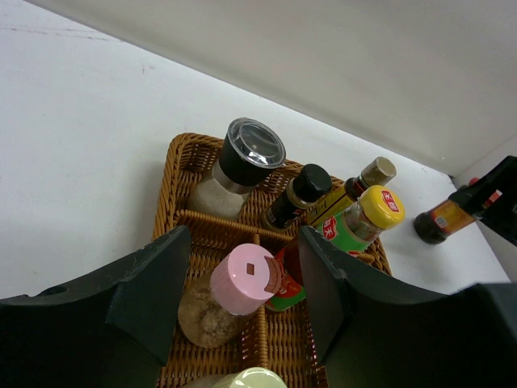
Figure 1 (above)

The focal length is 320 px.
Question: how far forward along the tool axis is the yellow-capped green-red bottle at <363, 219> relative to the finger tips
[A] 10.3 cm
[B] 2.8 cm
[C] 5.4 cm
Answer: [C] 5.4 cm

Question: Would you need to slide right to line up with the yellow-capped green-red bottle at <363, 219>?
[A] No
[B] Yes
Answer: [B] Yes

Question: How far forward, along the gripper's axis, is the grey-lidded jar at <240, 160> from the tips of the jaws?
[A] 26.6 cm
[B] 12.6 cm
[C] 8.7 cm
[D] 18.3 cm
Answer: [B] 12.6 cm

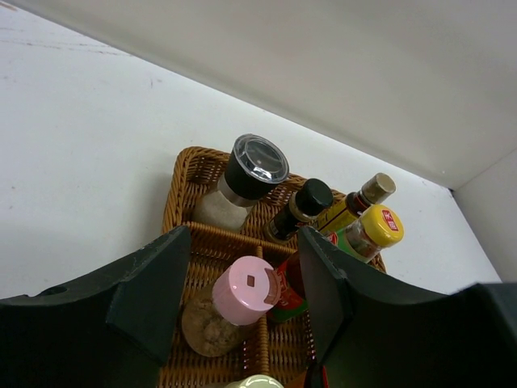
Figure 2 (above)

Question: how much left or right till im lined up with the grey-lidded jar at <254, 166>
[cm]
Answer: 0.7 cm to the right

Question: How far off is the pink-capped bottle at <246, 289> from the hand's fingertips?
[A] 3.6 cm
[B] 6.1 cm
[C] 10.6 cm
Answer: [C] 10.6 cm

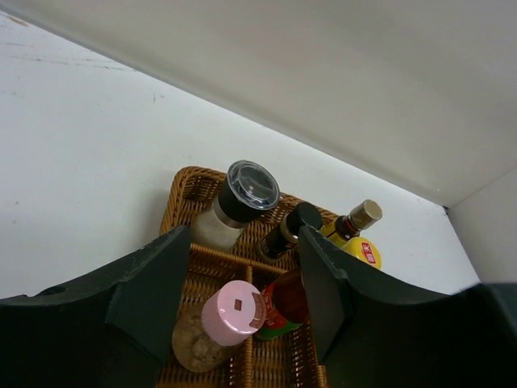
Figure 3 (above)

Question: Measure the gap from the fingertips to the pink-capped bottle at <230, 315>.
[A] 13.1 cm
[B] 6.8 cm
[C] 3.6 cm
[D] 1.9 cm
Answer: [A] 13.1 cm

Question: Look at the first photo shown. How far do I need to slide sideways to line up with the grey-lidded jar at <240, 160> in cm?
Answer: 0.6 cm to the left

